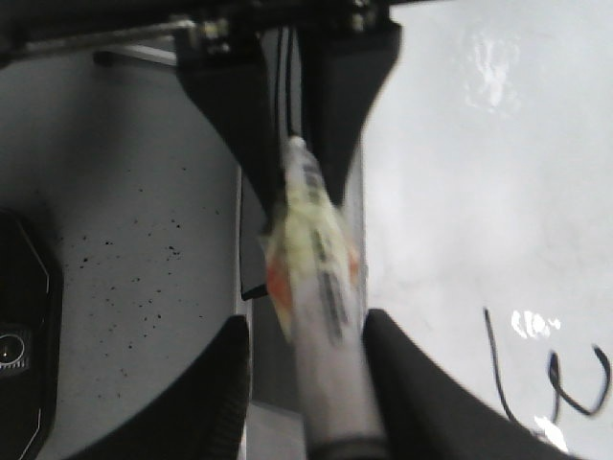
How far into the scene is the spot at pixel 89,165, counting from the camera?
~107.9 centimetres

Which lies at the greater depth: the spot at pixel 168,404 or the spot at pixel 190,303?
the spot at pixel 190,303

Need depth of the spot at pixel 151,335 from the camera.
~103.2 centimetres

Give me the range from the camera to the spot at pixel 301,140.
~15.9 centimetres

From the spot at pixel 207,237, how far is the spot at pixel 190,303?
~16.2 centimetres

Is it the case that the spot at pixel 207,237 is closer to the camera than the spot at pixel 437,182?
no

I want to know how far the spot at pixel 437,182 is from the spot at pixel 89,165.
~97.1 centimetres

